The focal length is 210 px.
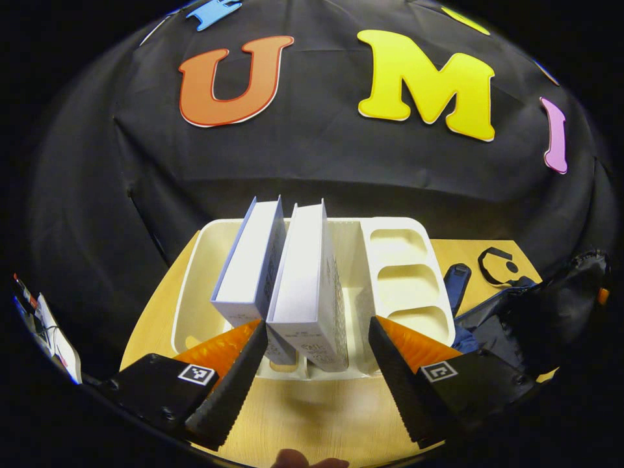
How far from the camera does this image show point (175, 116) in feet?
1.067

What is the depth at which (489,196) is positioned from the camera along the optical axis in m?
0.391

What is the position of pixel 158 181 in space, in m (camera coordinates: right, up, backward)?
(-0.442, 0.171, -0.452)

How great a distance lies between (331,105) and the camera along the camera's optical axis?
321mm

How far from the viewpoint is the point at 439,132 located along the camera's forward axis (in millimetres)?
324

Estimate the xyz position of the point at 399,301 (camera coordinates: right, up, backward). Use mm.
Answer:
(94, -83, -198)

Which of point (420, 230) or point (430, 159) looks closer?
point (420, 230)

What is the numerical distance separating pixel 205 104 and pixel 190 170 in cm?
19.1

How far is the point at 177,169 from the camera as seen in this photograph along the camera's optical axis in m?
0.425

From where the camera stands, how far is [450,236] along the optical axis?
1.642ft

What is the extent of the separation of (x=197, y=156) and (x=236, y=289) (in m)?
0.434

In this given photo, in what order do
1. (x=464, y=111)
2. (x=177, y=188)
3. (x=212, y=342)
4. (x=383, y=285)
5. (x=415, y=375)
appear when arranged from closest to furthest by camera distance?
(x=415, y=375)
(x=212, y=342)
(x=383, y=285)
(x=464, y=111)
(x=177, y=188)

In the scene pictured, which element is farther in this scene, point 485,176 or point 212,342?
point 485,176

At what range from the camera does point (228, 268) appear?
5.42 inches

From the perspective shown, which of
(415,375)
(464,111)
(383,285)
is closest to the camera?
(415,375)

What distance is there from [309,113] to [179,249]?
25.81 inches

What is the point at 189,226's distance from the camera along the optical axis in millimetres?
578

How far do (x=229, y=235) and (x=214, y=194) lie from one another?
9.58 inches

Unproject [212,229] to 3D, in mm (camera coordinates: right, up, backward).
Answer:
(-151, 8, -286)

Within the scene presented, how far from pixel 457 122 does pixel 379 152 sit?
20.6 centimetres

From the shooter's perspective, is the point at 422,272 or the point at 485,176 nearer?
the point at 422,272

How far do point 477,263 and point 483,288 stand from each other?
98 millimetres

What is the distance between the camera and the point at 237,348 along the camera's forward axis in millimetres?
96
